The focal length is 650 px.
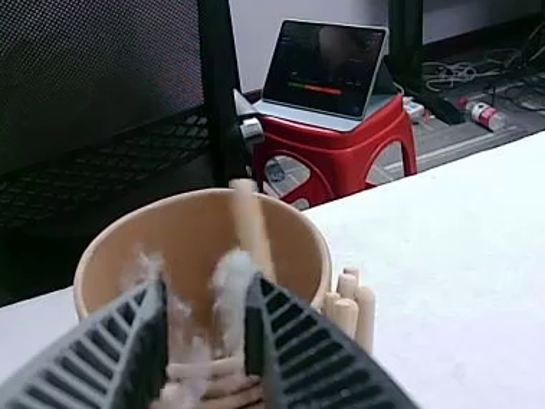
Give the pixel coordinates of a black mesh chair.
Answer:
(19, 71)

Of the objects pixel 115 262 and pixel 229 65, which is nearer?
pixel 115 262

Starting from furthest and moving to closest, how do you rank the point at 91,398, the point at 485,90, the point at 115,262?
the point at 485,90
the point at 115,262
the point at 91,398

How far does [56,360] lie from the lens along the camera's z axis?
10.5 cm

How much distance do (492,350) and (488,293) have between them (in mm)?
43

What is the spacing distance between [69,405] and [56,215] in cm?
69.6

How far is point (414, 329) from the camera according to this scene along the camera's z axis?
0.386 metres

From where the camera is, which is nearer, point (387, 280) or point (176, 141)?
point (387, 280)

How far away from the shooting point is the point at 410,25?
7.201ft

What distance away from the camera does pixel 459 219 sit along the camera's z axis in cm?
45.6

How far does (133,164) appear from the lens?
2.501 feet

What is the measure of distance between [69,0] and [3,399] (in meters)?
0.610

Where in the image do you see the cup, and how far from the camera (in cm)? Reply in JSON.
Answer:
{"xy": [177, 241], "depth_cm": 22.5}

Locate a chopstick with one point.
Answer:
[246,222]

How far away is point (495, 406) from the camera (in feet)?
1.129

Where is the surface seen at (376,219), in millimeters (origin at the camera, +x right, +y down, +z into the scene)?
(70, 10, 460)

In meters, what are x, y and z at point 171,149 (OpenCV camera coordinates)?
(-0.119, -0.066, 0.768)

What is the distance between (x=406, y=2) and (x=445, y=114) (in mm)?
392

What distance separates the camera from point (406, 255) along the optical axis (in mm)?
432

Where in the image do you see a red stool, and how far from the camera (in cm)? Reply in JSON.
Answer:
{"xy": [342, 147], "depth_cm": 122.4}

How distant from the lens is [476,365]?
1.196 feet
